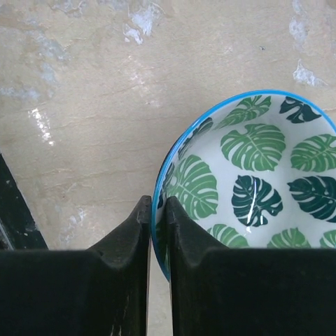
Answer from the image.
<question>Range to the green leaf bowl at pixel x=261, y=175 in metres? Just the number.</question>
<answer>0.183</answer>
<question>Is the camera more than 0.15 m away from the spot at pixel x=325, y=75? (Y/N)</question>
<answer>Y</answer>
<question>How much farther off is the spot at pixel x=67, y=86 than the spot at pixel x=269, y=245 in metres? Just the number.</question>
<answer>0.035</answer>
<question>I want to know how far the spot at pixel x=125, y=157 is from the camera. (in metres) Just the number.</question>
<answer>0.221</answer>
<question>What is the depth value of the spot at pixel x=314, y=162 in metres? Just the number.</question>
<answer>0.167</answer>
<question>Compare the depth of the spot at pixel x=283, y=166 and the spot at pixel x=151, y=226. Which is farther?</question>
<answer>spot at pixel x=283, y=166</answer>
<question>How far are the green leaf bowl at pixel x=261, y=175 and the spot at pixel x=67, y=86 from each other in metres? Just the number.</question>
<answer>0.161</answer>
